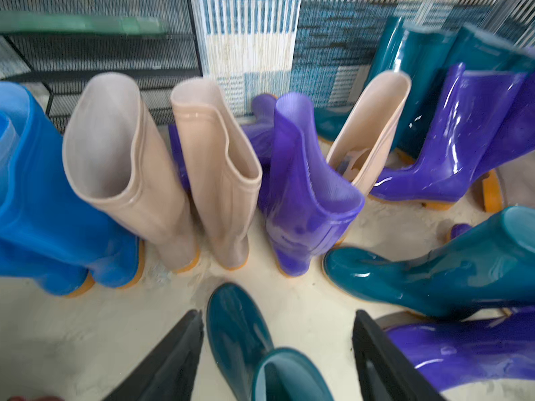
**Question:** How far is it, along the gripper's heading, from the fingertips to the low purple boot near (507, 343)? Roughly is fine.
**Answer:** 104 millimetres.

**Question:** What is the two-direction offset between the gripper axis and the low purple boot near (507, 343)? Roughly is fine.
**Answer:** Right by 278 millimetres, down by 186 millimetres.

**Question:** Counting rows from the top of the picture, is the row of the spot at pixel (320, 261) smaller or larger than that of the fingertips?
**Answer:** Smaller.

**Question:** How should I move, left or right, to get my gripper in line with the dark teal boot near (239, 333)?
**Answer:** Left.

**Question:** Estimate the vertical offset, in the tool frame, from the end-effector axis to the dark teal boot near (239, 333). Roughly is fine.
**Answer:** Down by 223 millimetres.

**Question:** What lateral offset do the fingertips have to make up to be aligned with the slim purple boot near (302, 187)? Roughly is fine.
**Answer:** Right by 21 millimetres.

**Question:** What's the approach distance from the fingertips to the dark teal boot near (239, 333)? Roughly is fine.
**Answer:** 140 millimetres.

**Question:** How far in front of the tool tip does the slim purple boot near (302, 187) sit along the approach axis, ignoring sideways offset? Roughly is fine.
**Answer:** 123 millimetres.

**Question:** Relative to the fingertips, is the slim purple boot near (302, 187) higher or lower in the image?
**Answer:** Higher.

